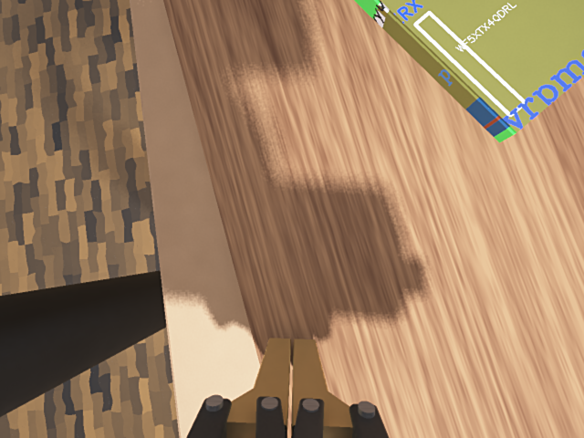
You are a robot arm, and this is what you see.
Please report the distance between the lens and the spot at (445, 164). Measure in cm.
13 cm
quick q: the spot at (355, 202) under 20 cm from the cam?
yes
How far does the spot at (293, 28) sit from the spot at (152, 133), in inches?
3 in
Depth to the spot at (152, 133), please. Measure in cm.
14 cm
